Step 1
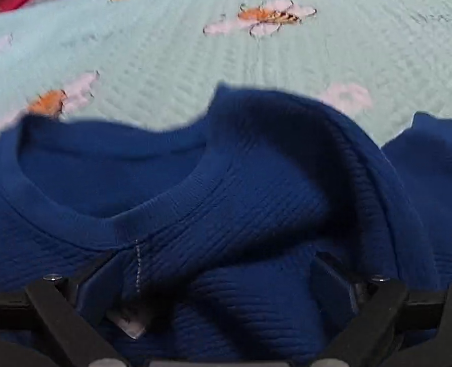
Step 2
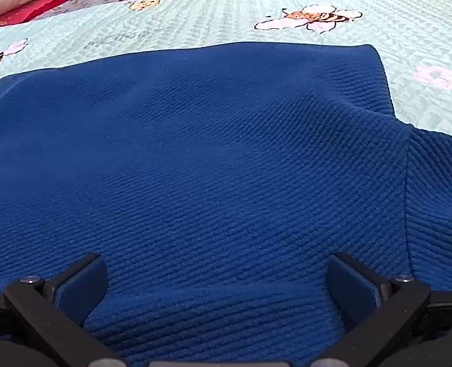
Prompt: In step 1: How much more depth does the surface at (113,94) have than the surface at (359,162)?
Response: The surface at (113,94) is 26 cm farther back.

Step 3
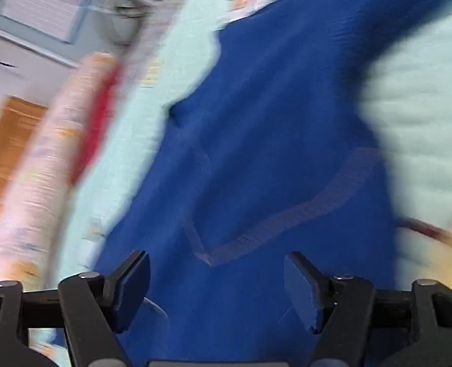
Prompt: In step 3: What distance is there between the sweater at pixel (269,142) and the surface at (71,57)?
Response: I'd say 274 cm.

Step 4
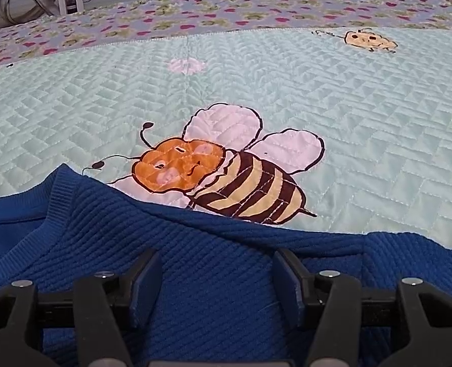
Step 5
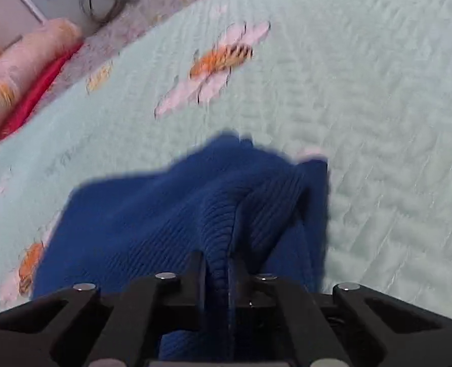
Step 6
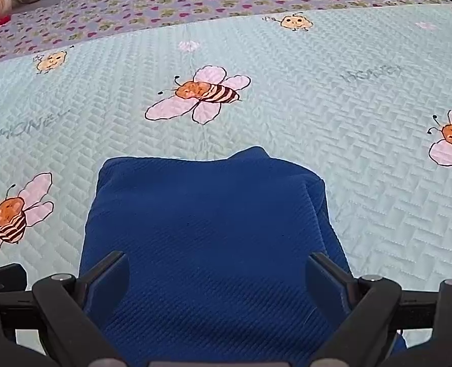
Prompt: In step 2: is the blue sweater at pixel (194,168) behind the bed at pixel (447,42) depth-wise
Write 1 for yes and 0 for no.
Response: 0

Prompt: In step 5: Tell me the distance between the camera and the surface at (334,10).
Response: Around 36 cm.

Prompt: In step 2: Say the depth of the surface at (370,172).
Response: The surface at (370,172) sits about 17 cm away.

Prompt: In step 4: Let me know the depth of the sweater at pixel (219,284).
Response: It's roughly 14 cm from the lens.

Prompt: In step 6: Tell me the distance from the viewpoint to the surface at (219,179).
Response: Estimated at 35 cm.

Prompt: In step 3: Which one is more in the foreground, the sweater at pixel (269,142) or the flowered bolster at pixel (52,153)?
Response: The sweater, by the look of it.

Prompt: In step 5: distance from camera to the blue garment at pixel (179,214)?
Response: 16 cm from the camera.

